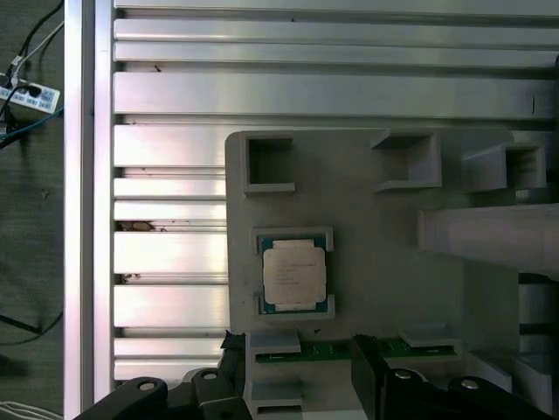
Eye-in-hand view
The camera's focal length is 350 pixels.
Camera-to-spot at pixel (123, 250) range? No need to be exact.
258 millimeters.
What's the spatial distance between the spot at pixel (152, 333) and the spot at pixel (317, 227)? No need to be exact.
147 millimeters.
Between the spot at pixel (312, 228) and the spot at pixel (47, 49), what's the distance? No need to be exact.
1238 millimeters.
